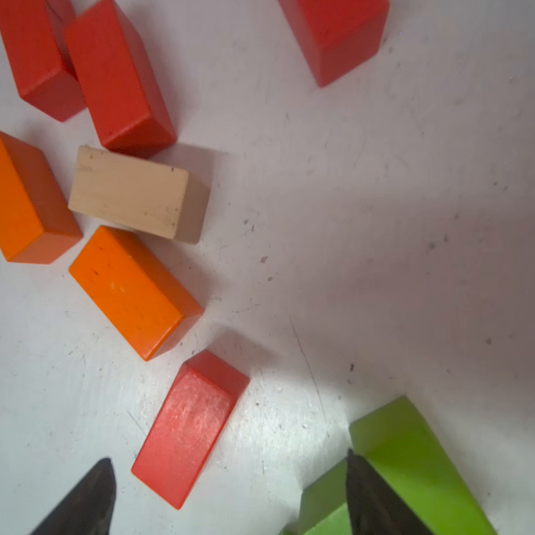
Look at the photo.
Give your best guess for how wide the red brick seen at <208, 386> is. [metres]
It's about 0.029 m across.
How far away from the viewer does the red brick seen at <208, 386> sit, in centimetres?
Estimated at 14.6 cm.
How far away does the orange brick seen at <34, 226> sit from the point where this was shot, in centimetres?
Its depth is about 16.6 cm.
